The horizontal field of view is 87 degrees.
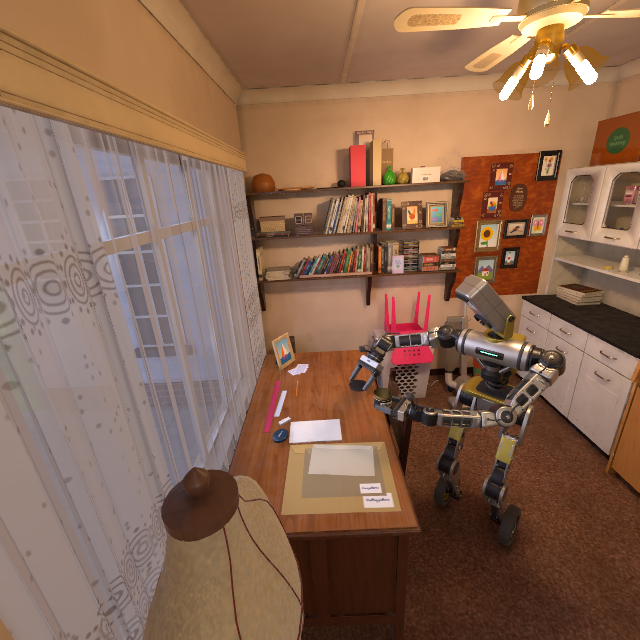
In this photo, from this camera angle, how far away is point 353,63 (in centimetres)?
213.4

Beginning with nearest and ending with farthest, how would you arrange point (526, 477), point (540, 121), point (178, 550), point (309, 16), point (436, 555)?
point (178, 550) → point (309, 16) → point (436, 555) → point (526, 477) → point (540, 121)

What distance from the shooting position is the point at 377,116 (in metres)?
2.652

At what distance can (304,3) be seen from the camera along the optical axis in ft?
4.681

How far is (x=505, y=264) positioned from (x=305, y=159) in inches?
79.31

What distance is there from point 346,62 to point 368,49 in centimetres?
19.5

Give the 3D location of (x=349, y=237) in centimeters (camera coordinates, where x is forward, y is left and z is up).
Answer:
(298.6, -26.4, 73.7)

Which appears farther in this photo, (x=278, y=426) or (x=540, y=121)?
(x=540, y=121)

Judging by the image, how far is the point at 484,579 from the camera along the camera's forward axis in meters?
1.666

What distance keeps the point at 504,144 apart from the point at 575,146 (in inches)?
23.11

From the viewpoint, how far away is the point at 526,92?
2601mm

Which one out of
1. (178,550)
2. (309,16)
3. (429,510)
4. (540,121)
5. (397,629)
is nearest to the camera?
(178,550)

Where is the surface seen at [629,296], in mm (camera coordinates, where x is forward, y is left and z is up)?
(2557, -2368, 180)

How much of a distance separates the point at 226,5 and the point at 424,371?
2744mm

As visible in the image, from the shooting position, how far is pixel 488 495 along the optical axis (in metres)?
1.609

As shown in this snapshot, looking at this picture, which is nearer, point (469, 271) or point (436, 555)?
point (436, 555)

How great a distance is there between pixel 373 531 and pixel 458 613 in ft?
2.891

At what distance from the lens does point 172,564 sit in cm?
42.3

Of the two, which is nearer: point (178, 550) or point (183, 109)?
point (178, 550)

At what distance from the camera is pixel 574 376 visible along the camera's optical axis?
2.516 meters

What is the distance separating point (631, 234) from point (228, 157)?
258.3 centimetres

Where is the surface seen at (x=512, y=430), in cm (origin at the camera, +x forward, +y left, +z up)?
(265.0, -152.6, -87.6)

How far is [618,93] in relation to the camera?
8.465 feet
